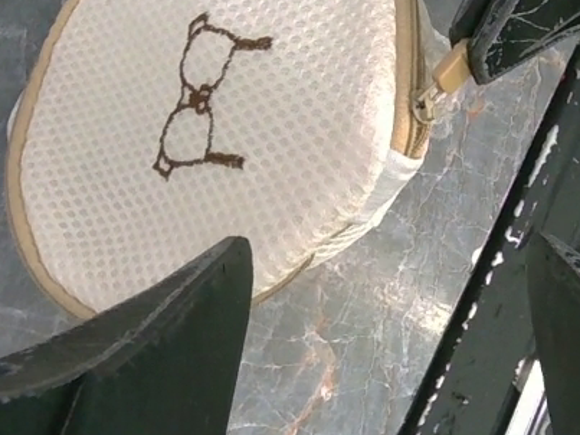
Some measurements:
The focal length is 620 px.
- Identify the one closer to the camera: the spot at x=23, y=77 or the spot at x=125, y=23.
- the spot at x=125, y=23
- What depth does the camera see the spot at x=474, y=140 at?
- 34.7 cm
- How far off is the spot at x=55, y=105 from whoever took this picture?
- 24.2 cm
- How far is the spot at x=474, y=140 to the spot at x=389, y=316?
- 11.3 cm
